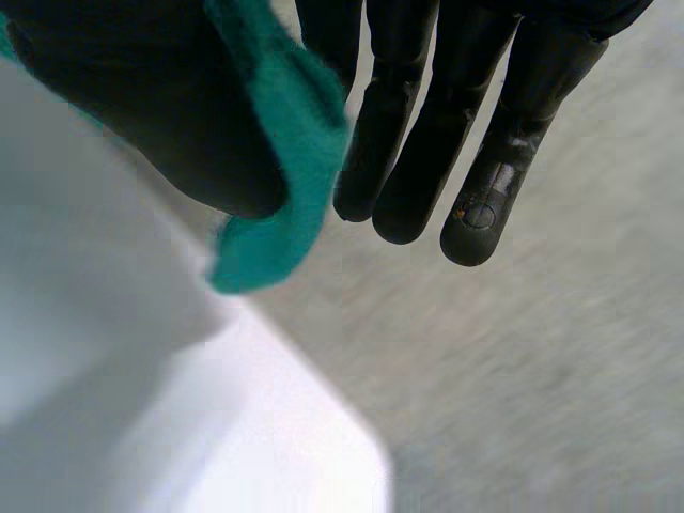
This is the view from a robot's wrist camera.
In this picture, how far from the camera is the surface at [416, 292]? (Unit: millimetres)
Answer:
The camera is 594 millimetres from the surface at [416, 292].
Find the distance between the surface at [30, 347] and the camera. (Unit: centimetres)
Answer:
31.6 centimetres.
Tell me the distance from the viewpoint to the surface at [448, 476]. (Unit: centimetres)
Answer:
Around 64.3 centimetres.
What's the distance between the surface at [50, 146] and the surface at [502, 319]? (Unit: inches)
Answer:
roughly 24.4 inches
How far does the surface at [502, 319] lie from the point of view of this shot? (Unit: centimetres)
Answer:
Roughly 58.5 centimetres from the viewpoint.
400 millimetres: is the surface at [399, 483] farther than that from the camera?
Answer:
Yes
